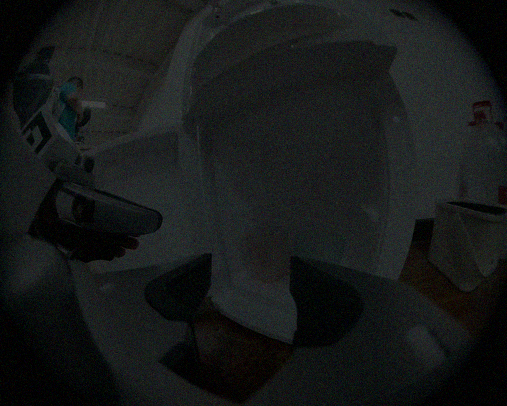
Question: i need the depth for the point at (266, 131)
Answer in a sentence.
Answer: The point at (266, 131) lies at roughly 288 mm from the camera.

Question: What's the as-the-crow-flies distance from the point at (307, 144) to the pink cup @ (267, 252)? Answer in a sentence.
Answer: Going straight from the point at (307, 144) to the pink cup @ (267, 252) covers 253 mm.

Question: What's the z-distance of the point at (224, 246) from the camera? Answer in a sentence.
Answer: The camera sees the point at (224, 246) at a depth of 212 mm.

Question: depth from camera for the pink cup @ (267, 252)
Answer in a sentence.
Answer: The pink cup @ (267, 252) lies at roughly 194 mm from the camera.

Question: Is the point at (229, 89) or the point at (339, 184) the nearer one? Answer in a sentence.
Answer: Of the point at (229, 89) and the point at (339, 184), the shallower in depth is the point at (229, 89).

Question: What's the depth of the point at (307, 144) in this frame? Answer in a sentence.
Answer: The distance from the camera to the point at (307, 144) comes out to 252 mm.

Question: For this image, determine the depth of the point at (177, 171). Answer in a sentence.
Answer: The picture puts the point at (177, 171) at a depth of 208 mm.

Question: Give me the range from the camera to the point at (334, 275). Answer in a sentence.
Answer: The distance between the lens and the point at (334, 275) is 48 mm.

